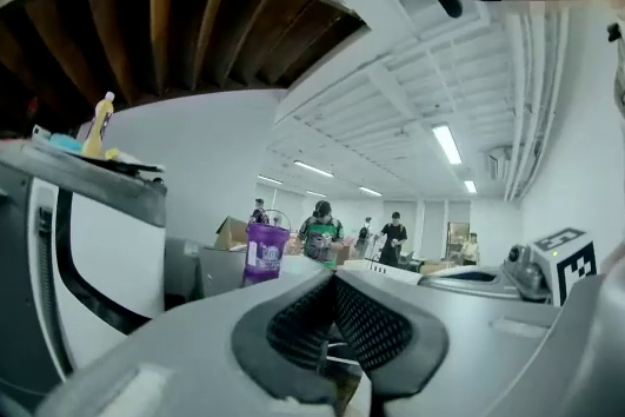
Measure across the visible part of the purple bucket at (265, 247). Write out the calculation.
Actual size ≈ 13.3 cm
Opposite edges: (246, 252), (283, 256)
Size in pixels = √((283 − 246)² + (256 − 252)²) = 37 px
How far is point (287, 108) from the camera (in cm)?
216.3
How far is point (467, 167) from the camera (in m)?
3.125
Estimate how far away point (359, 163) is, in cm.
413.3
